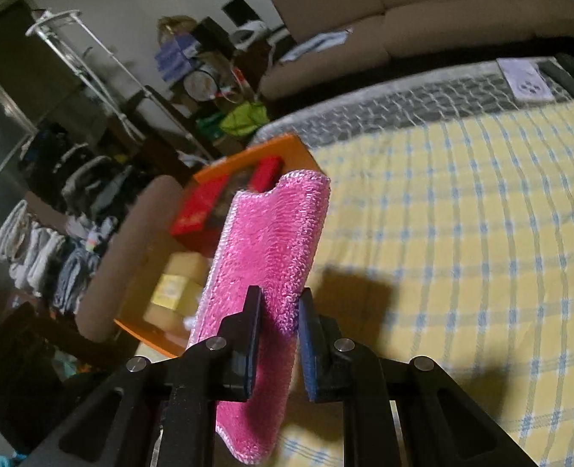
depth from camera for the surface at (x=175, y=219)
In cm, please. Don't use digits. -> forty-two centimetres
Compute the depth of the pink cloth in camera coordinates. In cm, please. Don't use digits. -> twelve centimetres
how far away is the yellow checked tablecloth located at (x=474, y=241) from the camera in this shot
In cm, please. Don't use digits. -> twenty-one centimetres
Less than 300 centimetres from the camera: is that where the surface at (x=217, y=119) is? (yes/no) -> yes
